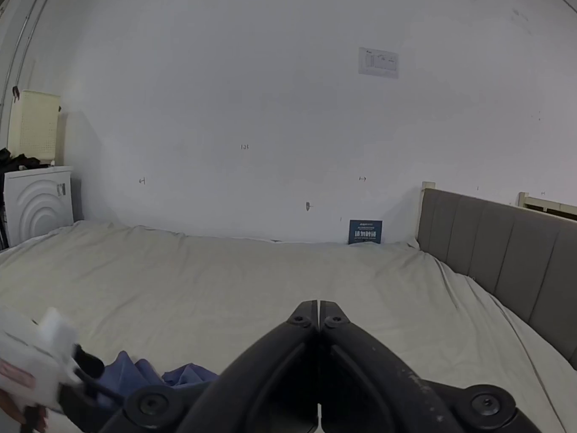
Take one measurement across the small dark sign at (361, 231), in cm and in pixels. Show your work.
Real size: about 17.7 cm
Edge pixels: (349, 231), (381, 232)
Size in the image = sqrt((381 - 349)^2 + (232 - 231)^2) = 32 px
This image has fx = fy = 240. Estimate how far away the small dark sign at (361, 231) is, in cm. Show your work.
Distance = focal length * real size / size in the image = 240 * 17.7 / 32 = 132.8 cm
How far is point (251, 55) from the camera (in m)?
1.099
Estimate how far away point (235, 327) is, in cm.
48.5
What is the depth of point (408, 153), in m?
1.230
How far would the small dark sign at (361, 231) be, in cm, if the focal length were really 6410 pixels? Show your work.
Distance = focal length * real size / size in the image = 6410 * 17.7 / 32 = 3545.5 cm
